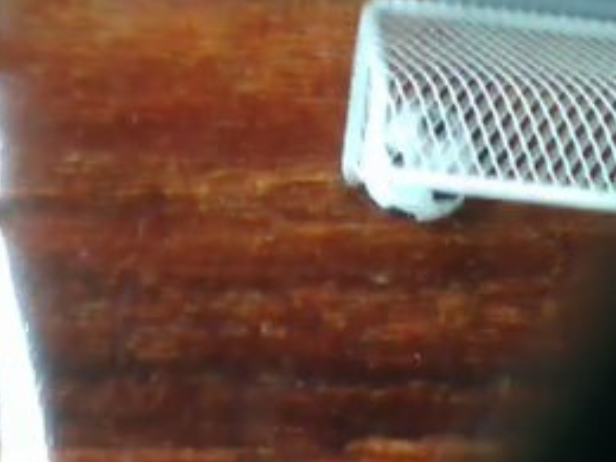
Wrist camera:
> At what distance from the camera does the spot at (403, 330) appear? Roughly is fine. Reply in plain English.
That's 0.33 m.
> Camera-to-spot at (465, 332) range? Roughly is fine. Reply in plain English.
The camera is 0.33 m from the spot at (465, 332).
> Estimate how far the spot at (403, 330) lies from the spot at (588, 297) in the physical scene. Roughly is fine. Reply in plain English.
Just about 0.06 m.
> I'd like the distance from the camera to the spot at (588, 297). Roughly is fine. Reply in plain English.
I'd say 0.34 m.
